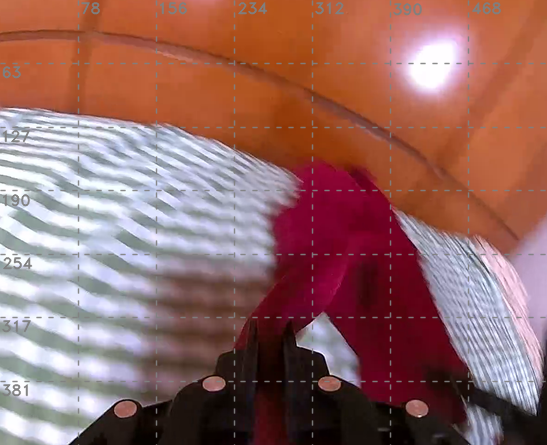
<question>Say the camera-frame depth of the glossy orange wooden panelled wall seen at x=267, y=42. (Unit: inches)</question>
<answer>17.0</answer>
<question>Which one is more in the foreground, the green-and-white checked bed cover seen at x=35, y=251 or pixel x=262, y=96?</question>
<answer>green-and-white checked bed cover seen at x=35, y=251</answer>
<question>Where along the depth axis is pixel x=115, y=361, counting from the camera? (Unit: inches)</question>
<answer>6.9</answer>
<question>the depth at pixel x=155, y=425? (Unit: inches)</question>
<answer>2.2</answer>
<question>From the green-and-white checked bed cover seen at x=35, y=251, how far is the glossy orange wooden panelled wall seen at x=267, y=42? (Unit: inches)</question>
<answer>18.2</answer>
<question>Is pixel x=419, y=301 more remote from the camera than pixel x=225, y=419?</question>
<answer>yep</answer>
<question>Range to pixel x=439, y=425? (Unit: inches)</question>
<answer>2.0</answer>
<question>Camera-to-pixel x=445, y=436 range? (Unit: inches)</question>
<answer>1.8</answer>
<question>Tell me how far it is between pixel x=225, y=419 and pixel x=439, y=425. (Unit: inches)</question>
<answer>2.2</answer>
